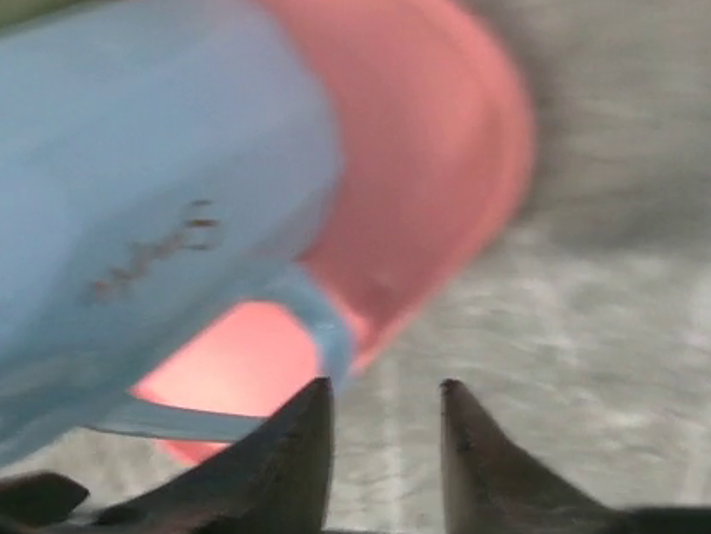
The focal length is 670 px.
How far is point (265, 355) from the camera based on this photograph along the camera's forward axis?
0.797ft

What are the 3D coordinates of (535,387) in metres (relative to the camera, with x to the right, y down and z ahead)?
(0.054, 0.036, 0.197)

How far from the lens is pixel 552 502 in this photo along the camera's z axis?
3.04 inches

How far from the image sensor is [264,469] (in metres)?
0.092

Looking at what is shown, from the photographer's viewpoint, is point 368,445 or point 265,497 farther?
point 368,445

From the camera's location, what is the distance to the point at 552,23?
146mm

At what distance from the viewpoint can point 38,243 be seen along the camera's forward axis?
0.378ft

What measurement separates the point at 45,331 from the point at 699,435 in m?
0.165

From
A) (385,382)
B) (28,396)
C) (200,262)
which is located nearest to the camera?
(28,396)

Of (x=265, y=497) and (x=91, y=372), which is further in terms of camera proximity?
(x=91, y=372)

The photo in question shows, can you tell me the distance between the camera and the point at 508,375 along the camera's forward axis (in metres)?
0.200

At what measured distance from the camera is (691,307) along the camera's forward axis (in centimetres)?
16.2

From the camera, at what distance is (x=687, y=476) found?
0.187 meters

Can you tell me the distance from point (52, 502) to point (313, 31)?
5.27 inches

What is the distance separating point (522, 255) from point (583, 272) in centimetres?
1.7

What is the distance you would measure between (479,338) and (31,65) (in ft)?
0.430

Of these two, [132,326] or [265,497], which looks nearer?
[265,497]

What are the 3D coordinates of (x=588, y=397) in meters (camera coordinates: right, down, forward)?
(0.068, 0.038, 0.190)

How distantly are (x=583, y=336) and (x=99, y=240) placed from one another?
12.5cm

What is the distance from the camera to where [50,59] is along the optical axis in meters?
0.135

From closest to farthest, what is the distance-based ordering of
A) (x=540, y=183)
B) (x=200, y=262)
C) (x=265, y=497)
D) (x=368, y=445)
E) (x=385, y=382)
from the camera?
1. (x=265, y=497)
2. (x=200, y=262)
3. (x=540, y=183)
4. (x=385, y=382)
5. (x=368, y=445)

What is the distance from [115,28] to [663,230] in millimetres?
130

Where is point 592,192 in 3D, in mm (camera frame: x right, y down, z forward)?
(57, -18, 160)
